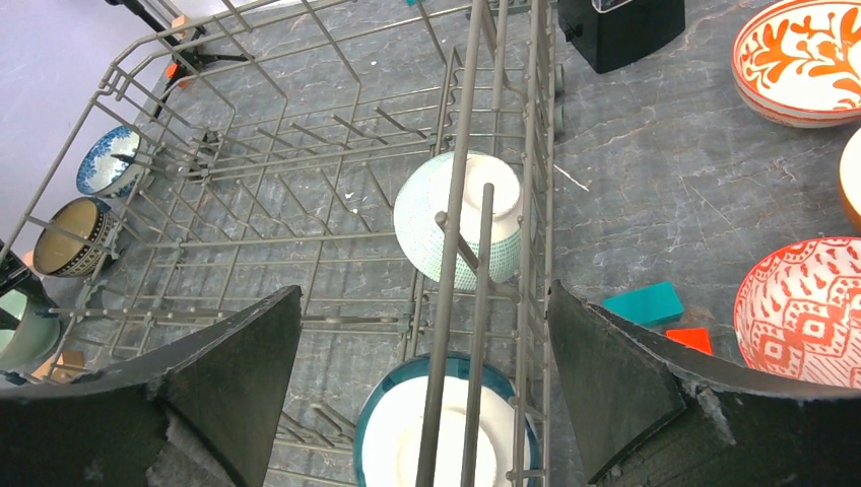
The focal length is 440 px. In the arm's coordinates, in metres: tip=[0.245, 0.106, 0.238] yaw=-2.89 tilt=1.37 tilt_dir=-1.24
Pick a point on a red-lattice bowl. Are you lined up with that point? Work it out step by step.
Red-lattice bowl: pixel (802, 304)
Where the gripper would land if lowered vertically: (532, 391)
Offset right in the picture: about 0.185 m
Offset up in the picture: about 0.042 m
Picture right, in the arm's axes = (cos(yaw), sin(yaw)) = (cos(-2.89), sin(-2.89)) = (-0.969, -0.249)
Picture up, in the arm's axes = (-sin(yaw), cos(yaw)) = (0.249, -0.969)
Move = offset right * picture right + offset up * picture up = 0.185 * (-0.969, -0.249) + 0.042 * (0.249, -0.969) = (-0.169, -0.087) m
Target = tip + move = (0.245, 0.106) + (-0.169, -0.087) = (0.076, 0.019) m
Length of the move = sqrt((-0.169)^2 + (-0.087)^2) = 0.190 m
Lined up (within 0.02 m)? 0.190 >= 0.02, so no
